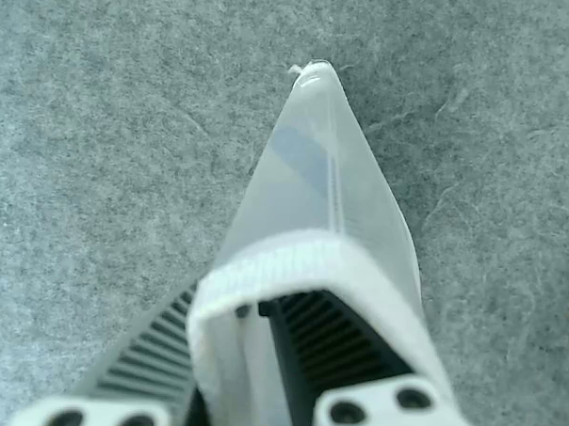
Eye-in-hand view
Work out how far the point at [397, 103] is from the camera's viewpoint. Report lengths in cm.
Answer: 26 cm.
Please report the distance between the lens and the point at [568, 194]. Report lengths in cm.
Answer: 27 cm.
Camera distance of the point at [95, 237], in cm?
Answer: 26 cm.
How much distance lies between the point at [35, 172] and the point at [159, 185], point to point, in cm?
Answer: 7 cm.
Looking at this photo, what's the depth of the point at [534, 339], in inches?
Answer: 11 in.
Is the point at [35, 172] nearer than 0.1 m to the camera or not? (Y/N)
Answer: N.
